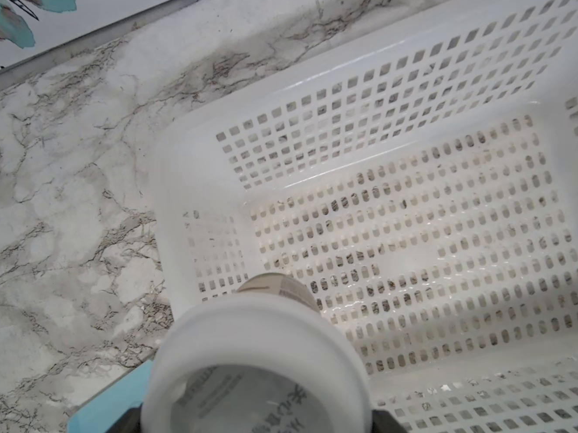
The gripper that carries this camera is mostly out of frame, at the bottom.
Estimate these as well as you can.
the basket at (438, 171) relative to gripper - 164 mm to the right, then 34 mm up, then 203 mm forward.
